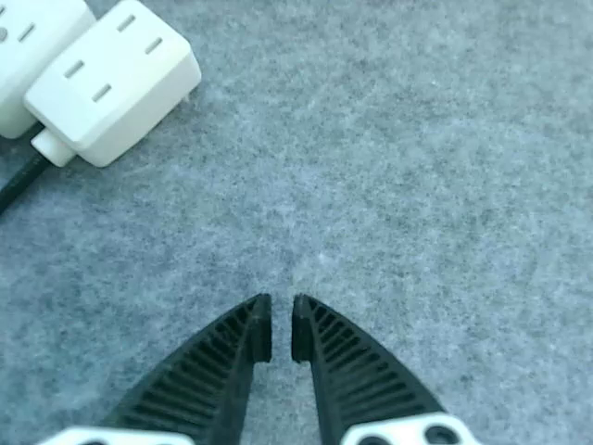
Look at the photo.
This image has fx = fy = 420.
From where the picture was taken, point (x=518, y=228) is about 143 millimetres away.
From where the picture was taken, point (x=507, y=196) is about 145 millimetres away.
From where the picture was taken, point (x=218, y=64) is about 151 millimetres away.
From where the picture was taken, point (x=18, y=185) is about 131 millimetres away.
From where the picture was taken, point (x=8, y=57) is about 124 millimetres away.
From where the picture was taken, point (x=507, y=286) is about 138 millimetres away.
